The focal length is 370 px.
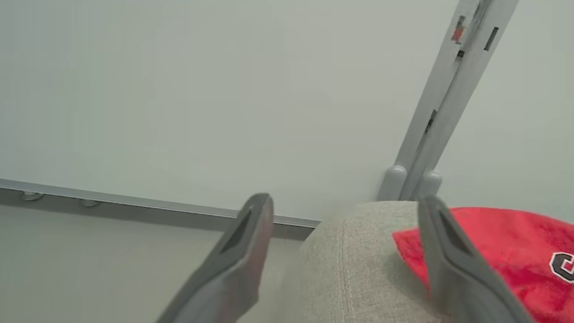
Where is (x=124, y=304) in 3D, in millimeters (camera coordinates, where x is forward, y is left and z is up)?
(597, 254, -226)

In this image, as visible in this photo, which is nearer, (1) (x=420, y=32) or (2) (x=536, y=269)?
(2) (x=536, y=269)

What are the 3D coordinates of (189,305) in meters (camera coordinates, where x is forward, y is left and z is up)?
(0.075, 0.019, -0.029)

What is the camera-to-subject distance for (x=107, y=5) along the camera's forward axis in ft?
1.684

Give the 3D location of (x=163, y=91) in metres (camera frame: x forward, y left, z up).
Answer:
(0.577, 0.183, 0.105)

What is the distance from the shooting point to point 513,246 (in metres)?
0.211

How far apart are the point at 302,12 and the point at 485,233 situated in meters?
0.389

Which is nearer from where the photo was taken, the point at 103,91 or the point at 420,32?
the point at 420,32

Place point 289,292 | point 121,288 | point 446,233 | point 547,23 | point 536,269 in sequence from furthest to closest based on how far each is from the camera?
point 121,288
point 547,23
point 289,292
point 536,269
point 446,233

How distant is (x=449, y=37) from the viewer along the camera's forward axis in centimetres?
51.8

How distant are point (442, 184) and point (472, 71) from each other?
214mm

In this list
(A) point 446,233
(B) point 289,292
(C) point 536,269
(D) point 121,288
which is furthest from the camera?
(D) point 121,288

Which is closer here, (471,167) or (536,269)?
(536,269)

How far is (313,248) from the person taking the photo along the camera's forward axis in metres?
0.359

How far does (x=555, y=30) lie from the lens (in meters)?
0.495

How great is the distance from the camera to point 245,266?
0.088 metres

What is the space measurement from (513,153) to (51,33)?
29.29 inches

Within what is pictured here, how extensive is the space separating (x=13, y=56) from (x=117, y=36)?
0.155 meters

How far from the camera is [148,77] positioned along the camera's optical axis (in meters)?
0.566

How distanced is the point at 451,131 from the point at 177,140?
456 mm

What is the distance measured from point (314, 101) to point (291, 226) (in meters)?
0.320

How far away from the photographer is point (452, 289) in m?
0.077

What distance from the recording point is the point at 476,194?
0.663 meters
